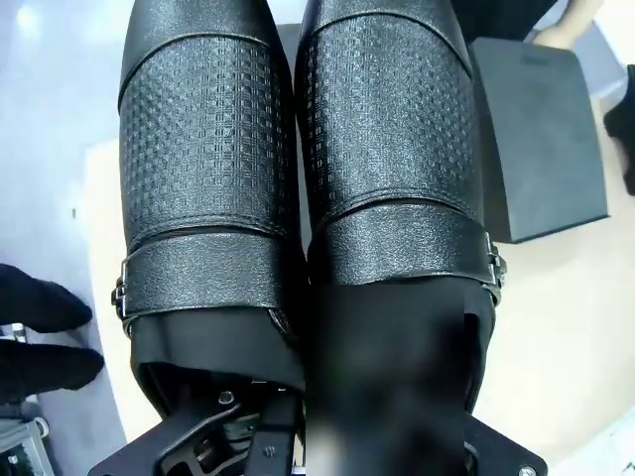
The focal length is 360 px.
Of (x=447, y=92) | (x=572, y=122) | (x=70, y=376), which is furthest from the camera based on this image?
(x=70, y=376)

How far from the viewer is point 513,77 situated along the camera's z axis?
0.364m

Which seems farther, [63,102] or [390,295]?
[63,102]

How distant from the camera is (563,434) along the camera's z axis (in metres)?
0.401

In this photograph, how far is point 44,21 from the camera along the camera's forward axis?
1298 mm

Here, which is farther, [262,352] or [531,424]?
[531,424]

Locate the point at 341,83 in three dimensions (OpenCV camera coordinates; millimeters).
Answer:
(9, -56, 118)

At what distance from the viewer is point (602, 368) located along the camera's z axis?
1.397ft

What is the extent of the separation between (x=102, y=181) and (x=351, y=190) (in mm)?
402

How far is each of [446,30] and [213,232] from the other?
0.386 ft

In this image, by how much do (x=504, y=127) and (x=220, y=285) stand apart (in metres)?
0.386

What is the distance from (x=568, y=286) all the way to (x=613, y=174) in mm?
263

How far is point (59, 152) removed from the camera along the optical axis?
3.961ft

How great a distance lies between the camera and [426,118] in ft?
0.376

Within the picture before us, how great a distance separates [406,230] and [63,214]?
1.488 m

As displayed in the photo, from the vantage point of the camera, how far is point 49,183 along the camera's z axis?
1183 mm

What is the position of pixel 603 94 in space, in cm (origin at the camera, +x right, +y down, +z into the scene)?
(60.1, -31.2, 53.3)

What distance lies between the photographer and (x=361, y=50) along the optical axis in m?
0.116

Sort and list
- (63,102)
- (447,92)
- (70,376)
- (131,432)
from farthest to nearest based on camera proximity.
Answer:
(63,102)
(70,376)
(131,432)
(447,92)

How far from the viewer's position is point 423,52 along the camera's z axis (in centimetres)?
11.5

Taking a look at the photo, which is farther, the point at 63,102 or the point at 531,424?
the point at 63,102

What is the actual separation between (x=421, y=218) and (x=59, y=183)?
5.079 ft

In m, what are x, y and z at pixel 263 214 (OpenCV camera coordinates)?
(-0.017, -0.009, 0.113)
